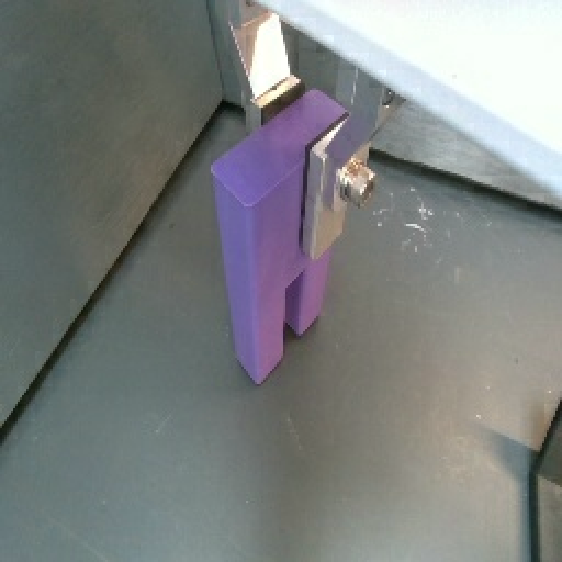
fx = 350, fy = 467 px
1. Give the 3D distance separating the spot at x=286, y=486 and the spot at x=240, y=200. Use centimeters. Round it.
11 centimeters
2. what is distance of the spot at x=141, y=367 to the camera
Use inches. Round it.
8 inches
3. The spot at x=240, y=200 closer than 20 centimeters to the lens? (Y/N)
Y
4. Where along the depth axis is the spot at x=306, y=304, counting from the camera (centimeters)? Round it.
20 centimeters
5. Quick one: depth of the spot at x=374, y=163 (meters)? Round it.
0.27 meters
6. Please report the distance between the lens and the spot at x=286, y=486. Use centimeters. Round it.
17 centimeters
